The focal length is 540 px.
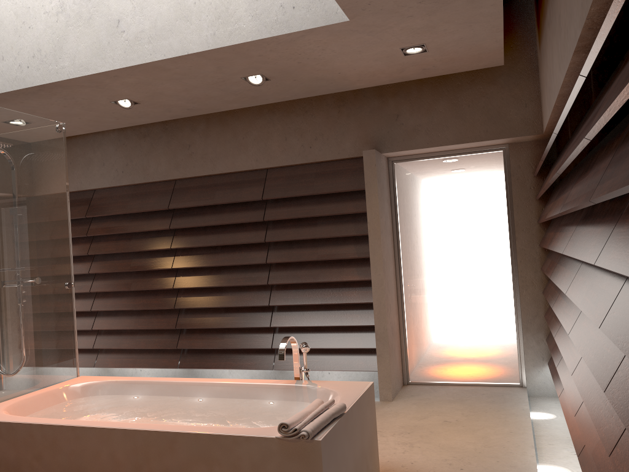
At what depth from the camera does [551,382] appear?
4370 millimetres

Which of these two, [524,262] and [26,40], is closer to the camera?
[26,40]

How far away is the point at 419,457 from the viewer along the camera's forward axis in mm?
3154

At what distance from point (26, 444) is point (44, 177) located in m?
1.65

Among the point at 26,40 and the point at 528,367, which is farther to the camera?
the point at 528,367

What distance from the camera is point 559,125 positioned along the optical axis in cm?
236

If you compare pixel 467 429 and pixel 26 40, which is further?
pixel 26 40

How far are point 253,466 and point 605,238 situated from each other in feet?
5.18

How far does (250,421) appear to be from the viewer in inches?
106

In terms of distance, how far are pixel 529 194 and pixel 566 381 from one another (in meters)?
1.85

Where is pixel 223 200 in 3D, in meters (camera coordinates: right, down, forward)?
(-0.84, -0.33, 4.99)

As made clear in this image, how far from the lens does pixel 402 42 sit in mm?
3413

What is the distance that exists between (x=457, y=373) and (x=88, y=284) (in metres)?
3.68

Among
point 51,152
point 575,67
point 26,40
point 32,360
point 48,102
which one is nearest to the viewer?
point 575,67

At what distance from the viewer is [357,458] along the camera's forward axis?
102 inches

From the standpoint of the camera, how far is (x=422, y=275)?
4.74 metres

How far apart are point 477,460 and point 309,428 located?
1396mm

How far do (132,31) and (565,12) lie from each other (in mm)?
2558

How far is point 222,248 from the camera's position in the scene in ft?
16.7

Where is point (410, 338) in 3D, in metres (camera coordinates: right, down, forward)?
(0.84, 0.90, 4.78)

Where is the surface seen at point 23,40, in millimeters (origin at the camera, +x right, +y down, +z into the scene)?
(-2045, -1373, 3822)

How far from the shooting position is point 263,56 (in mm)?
3499

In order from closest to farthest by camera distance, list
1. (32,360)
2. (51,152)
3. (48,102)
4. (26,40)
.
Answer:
(32,360), (51,152), (26,40), (48,102)
